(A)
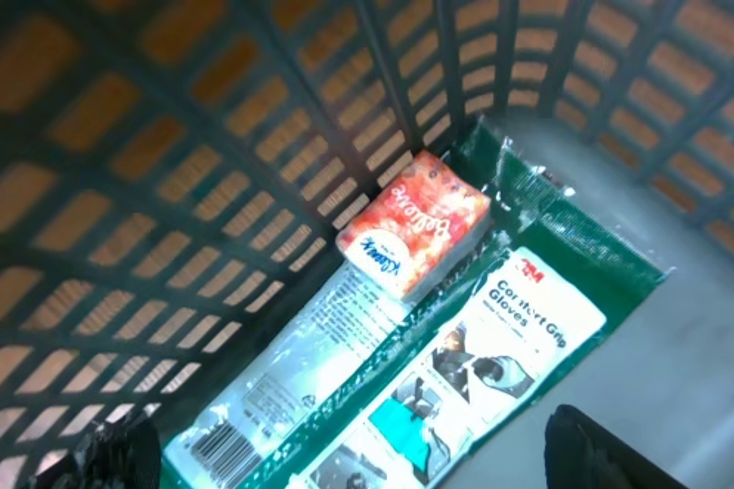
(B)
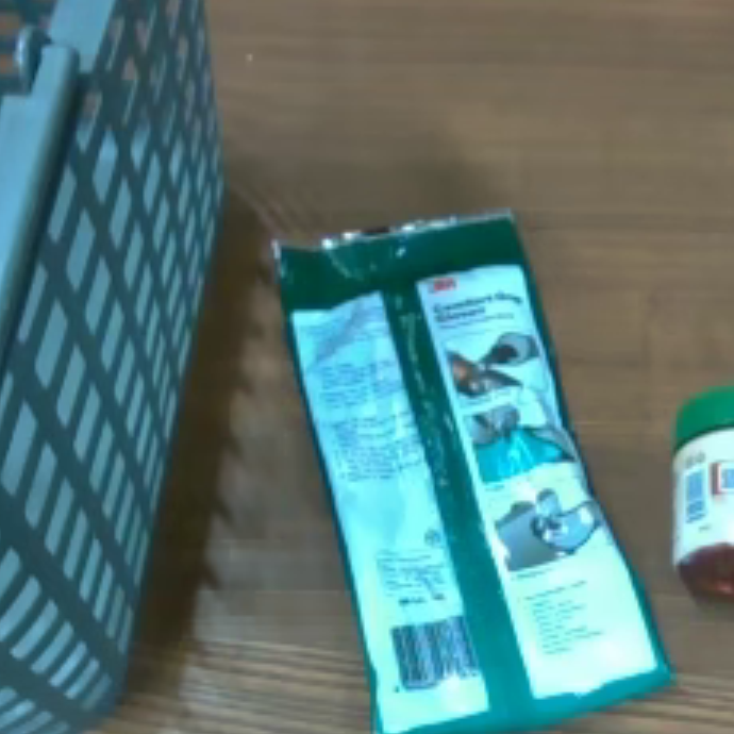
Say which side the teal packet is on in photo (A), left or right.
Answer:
right
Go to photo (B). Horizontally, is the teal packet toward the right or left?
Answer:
right
